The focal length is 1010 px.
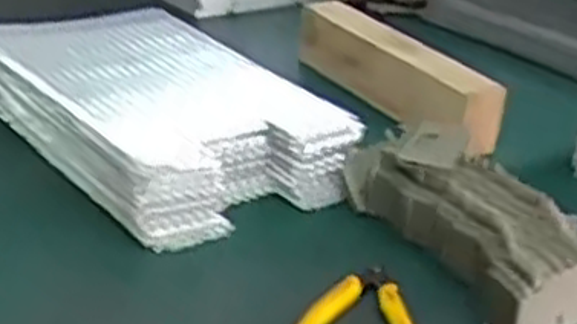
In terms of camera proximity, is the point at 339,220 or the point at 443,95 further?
the point at 443,95

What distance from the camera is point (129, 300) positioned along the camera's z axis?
67.5 centimetres

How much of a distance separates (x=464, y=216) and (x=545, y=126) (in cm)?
30.1

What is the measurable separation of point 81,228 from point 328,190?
193 mm

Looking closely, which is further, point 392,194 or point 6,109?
point 6,109

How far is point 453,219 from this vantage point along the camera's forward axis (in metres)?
0.721

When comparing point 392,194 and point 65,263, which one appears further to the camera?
point 392,194

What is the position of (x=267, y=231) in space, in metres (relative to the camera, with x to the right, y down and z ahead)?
(-0.016, 0.053, 0.769)

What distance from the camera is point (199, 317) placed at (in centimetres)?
66.8

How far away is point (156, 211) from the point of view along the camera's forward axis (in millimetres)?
737

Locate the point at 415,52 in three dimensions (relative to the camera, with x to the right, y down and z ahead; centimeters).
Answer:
(12.1, -10.4, 96.4)

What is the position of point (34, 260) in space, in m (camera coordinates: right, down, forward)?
(-0.173, 0.068, 0.699)

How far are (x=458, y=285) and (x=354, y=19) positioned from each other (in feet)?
1.277

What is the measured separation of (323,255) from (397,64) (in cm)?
28.7

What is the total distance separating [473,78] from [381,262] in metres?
0.259

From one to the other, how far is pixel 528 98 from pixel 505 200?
312 millimetres

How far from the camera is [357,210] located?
0.806 meters

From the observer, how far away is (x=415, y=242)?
0.753 m

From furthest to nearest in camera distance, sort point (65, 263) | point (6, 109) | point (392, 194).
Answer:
point (6, 109) > point (392, 194) > point (65, 263)

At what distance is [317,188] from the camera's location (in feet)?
2.647

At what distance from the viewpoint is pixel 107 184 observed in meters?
0.760

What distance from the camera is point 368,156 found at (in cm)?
79.0

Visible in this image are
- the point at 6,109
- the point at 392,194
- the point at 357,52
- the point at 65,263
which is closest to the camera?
the point at 65,263
